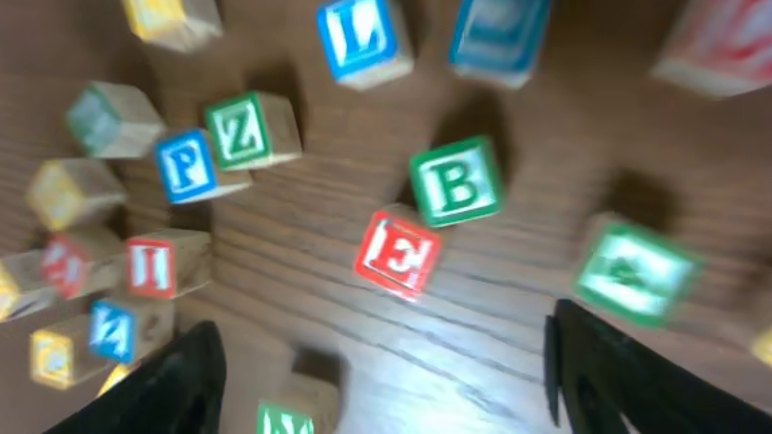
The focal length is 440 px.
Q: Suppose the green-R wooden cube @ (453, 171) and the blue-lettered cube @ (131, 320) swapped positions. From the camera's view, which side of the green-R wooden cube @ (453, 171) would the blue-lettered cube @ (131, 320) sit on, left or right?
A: Right.
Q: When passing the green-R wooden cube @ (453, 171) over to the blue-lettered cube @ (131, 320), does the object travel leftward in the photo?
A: Yes.
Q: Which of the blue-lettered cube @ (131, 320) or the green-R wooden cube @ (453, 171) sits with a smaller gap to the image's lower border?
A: The blue-lettered cube.
